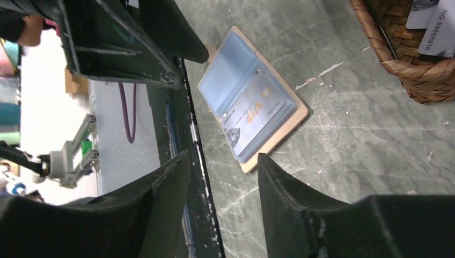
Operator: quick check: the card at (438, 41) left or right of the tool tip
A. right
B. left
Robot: A
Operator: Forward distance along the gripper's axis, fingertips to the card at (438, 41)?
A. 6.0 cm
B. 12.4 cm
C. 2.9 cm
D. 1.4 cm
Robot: A
